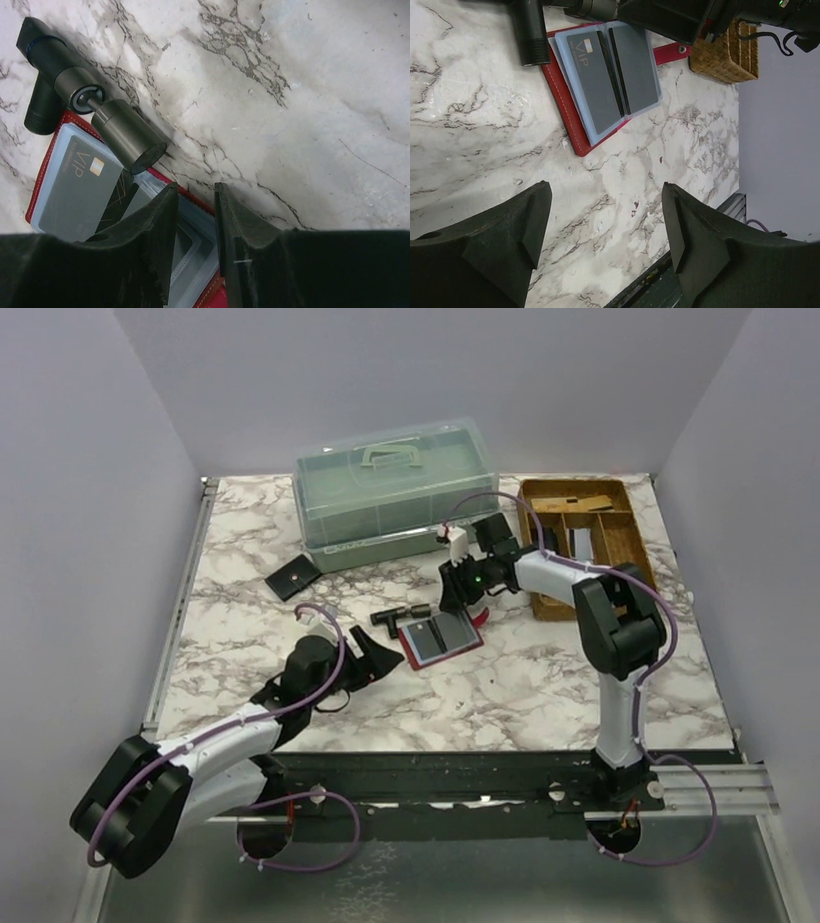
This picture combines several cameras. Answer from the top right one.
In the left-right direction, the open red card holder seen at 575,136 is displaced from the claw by 1.1 in to the left.
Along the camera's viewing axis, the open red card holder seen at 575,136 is 8.5 in out.
